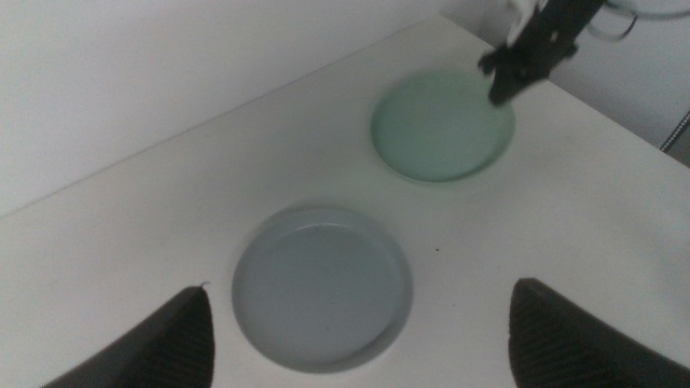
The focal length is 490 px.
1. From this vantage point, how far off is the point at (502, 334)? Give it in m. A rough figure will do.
Somewhere near 0.51m.
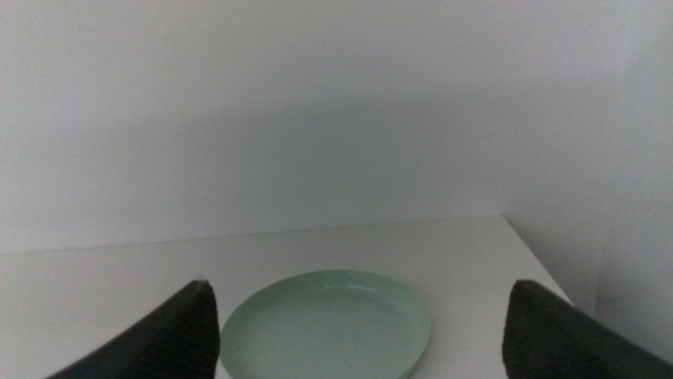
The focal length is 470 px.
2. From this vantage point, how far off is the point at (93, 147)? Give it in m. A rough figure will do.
Somewhere near 0.64m.
